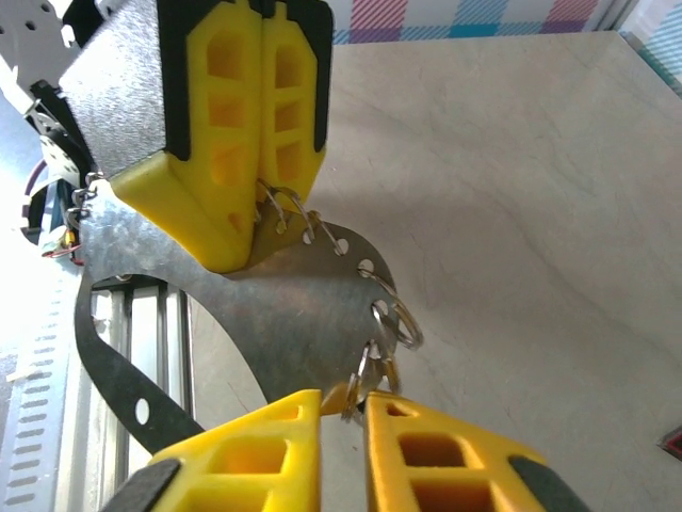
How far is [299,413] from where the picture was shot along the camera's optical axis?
8.0 centimetres

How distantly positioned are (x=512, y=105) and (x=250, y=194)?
0.57 meters

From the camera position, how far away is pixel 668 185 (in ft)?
1.68

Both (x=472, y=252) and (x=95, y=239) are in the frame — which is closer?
(x=95, y=239)

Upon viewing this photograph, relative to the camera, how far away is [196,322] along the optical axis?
37.1 cm

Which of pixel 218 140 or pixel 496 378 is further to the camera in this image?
pixel 496 378

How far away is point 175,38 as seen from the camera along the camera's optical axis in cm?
8.3

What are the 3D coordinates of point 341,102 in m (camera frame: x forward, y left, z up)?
(0.543, -0.007, 0.201)

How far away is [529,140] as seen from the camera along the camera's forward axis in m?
0.54

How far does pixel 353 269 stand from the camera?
3.82 inches

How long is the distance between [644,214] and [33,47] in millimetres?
607

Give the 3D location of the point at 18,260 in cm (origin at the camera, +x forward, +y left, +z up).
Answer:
(39.0, 29.8, -0.3)

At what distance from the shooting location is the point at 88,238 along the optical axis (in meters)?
0.17

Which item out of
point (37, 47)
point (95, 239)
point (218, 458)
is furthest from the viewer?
point (37, 47)

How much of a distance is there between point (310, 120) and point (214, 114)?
3.1 cm

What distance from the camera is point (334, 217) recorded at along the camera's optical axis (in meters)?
0.45

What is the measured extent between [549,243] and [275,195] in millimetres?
420

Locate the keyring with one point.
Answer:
[361,371]
